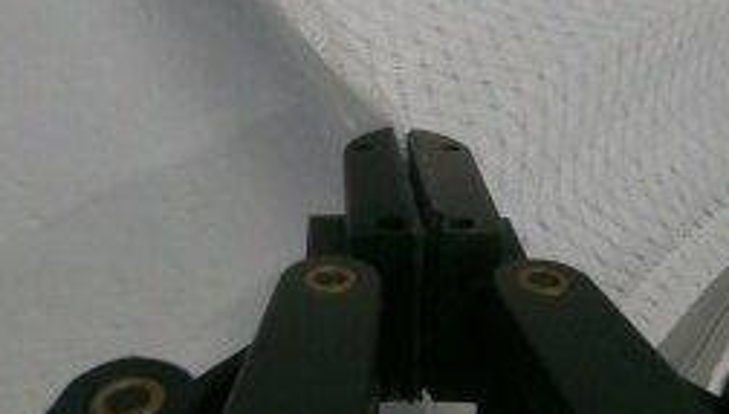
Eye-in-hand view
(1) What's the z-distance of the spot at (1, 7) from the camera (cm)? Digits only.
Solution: 12.3
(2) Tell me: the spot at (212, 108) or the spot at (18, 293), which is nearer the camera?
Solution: spot at (18, 293)
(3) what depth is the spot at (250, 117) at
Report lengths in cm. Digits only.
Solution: 13.4
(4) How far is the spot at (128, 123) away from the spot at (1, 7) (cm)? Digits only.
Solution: 3.4
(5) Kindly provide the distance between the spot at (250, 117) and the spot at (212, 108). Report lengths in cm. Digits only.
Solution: 0.8
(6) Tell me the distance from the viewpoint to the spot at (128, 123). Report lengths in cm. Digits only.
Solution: 12.4
